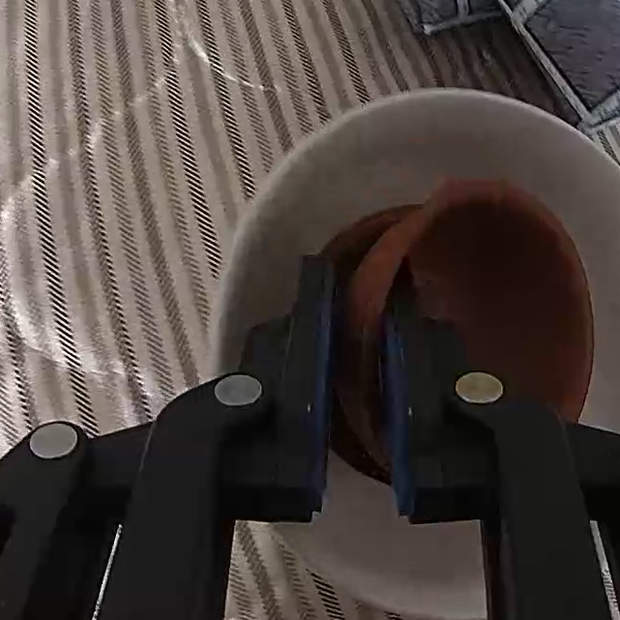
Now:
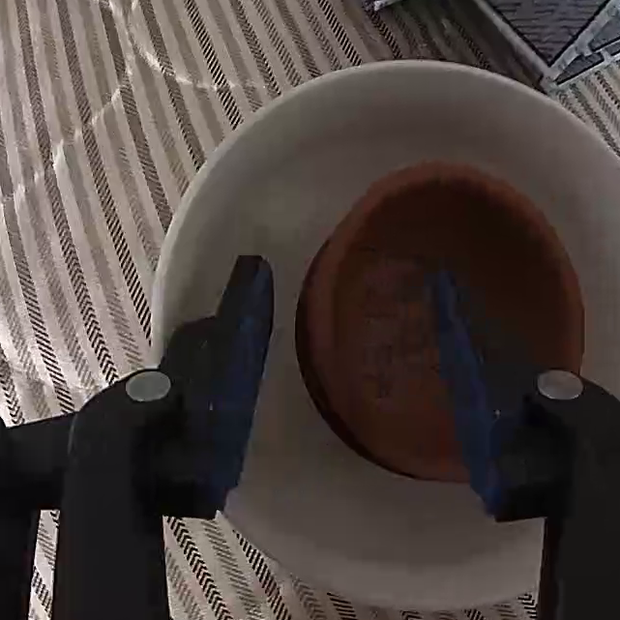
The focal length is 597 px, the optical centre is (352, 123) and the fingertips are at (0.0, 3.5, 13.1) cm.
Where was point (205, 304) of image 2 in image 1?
[276, 305]
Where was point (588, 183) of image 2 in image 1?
[618, 226]
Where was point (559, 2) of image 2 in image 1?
[607, 51]
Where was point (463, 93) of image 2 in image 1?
[514, 127]
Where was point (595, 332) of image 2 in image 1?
[610, 368]
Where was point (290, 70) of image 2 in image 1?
[337, 80]
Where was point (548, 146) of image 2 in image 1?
[585, 187]
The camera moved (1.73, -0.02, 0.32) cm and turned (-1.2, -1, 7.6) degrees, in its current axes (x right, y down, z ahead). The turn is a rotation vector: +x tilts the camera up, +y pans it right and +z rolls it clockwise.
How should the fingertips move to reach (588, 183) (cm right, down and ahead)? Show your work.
Match in image 1: (618, 226)
Lens distortion: too large to triangulate
Depth ≈ 14.3 cm
Right of the camera ≈ 6.0 cm
Down from the camera ≈ 1.5 cm
Offset = (right, down, depth) - fingertips = (6.0, 1.5, 14.3) - (0.0, 3.5, 13.1) = (6.0, -2.0, 1.2) cm
If I closed now, would that point be between the fingertips? no
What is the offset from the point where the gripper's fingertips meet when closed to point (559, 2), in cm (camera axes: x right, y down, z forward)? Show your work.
Match in image 1: (607, 51)
Lens distortion: too large to triangulate
Depth ≈ 17.4 cm
Right of the camera ≈ 6.4 cm
Down from the camera ≈ -3.7 cm
Offset = (right, down, depth) - fingertips = (6.4, -3.7, 17.4) - (0.0, 3.5, 13.1) = (6.4, -7.2, 4.3) cm
If I closed now, would that point be between the fingertips? no
